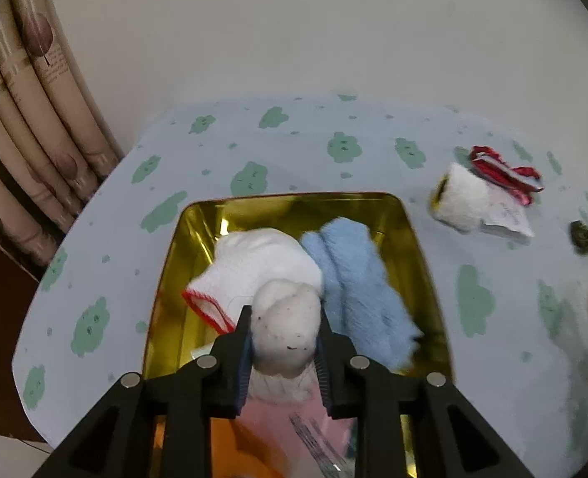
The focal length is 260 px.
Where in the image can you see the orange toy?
[245, 473]

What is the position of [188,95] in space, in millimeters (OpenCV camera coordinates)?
(-213, -299, 435)

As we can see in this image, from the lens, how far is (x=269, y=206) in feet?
0.648

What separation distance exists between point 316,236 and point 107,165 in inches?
26.29

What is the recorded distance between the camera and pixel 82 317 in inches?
7.11

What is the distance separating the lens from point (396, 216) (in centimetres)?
18.8

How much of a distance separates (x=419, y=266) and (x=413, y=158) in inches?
7.77

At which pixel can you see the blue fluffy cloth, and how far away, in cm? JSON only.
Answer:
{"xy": [359, 282], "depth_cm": 14.8}

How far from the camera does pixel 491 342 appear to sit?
0.502 feet

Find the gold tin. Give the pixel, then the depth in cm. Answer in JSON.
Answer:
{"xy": [398, 249], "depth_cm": 18.5}

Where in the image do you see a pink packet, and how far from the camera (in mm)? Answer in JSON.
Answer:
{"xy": [307, 427], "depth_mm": 111}

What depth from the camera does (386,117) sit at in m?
0.355

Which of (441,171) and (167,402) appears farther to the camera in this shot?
(441,171)

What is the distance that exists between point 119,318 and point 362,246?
21.4cm

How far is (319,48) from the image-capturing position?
0.338 metres

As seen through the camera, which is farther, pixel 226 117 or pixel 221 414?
pixel 226 117

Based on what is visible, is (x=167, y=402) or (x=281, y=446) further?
(x=281, y=446)

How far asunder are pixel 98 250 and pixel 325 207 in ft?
0.841

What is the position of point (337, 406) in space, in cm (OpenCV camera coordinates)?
(1.3, 5.0, 6.4)

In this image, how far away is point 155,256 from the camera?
22.5cm

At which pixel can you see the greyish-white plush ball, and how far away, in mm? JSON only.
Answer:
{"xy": [286, 328], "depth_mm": 93}

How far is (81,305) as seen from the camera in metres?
0.188
